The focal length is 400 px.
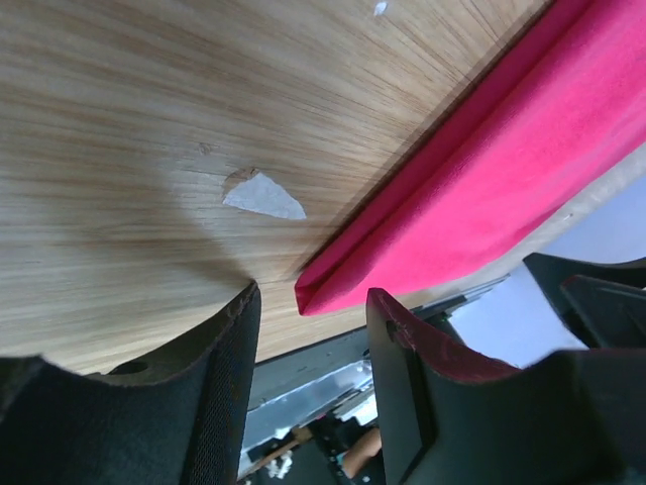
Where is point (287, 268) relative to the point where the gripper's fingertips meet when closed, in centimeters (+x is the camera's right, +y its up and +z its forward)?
(-1.1, 0.9, 0.4)

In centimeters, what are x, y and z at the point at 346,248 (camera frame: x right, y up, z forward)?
(0.8, -0.1, 14.7)

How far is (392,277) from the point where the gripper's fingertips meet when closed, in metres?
0.054

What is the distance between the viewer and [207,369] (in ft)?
0.252

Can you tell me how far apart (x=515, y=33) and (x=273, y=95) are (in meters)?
0.072

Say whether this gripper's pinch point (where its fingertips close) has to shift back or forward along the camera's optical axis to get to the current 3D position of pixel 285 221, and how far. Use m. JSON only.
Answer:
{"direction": "back", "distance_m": 0.026}

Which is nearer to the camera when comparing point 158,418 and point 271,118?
point 158,418

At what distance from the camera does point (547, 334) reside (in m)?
0.696

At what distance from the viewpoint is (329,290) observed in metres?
0.153

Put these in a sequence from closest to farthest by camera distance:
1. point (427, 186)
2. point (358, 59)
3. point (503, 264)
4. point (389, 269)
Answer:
point (358, 59), point (427, 186), point (389, 269), point (503, 264)

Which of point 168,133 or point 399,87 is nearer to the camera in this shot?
point 168,133

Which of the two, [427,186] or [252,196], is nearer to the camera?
[252,196]

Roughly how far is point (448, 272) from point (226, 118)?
0.641 ft

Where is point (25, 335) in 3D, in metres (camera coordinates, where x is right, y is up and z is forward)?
(-0.075, -0.023, 0.099)

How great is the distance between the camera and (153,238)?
9.5cm

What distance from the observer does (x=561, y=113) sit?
136 mm

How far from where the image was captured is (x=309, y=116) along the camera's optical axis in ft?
0.292

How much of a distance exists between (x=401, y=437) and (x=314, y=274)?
0.076 m

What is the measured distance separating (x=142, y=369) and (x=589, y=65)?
0.133 m

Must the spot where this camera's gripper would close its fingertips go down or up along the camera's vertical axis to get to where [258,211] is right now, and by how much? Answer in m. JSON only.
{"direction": "up", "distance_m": 0.027}

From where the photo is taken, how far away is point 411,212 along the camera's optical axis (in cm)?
13.3

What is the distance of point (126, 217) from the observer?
8.4cm

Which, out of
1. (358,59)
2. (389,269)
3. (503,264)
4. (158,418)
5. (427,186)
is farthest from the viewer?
(503,264)

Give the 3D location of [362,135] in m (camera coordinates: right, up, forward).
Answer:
(0.011, 0.029, 0.107)

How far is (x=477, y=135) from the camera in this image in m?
0.116

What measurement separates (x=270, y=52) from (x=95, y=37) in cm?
2.8

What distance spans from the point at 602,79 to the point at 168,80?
0.138 m
